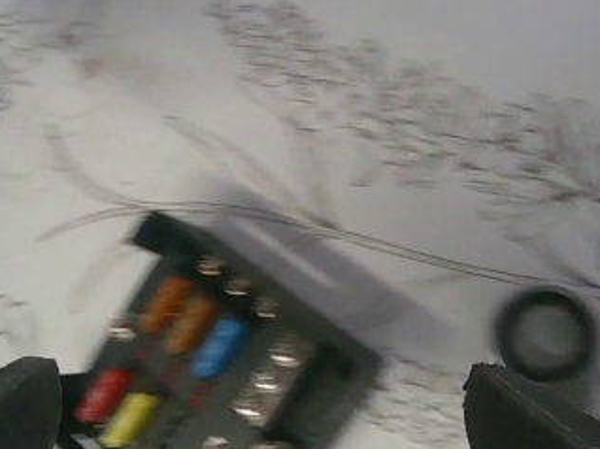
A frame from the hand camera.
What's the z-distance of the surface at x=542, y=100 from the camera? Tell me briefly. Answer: The surface at x=542, y=100 sits 23.4 centimetres from the camera.
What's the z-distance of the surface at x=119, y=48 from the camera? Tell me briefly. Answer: The surface at x=119, y=48 sits 30.0 centimetres from the camera.
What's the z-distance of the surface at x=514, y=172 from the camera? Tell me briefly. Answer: The surface at x=514, y=172 sits 23.3 centimetres from the camera.
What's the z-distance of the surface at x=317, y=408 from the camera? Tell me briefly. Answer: The surface at x=317, y=408 sits 22.3 centimetres from the camera.
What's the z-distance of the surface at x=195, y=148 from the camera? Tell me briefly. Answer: The surface at x=195, y=148 sits 27.7 centimetres from the camera.
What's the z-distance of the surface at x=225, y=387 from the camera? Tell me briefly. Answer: The surface at x=225, y=387 sits 22.5 centimetres from the camera.
